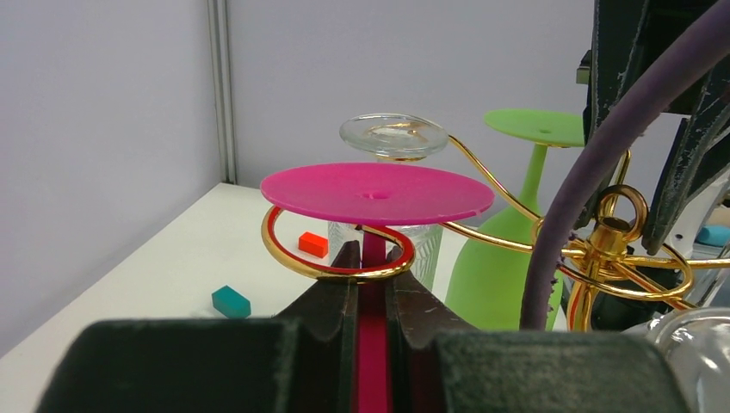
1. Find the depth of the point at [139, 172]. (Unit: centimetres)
approximately 60.8 cm
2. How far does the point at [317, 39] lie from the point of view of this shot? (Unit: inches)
approximately 29.0 in
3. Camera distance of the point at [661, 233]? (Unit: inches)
approximately 5.1 in
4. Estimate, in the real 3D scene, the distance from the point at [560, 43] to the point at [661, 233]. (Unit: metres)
approximately 0.681 m
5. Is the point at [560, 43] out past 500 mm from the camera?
yep
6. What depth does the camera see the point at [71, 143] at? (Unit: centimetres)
approximately 47.6 cm
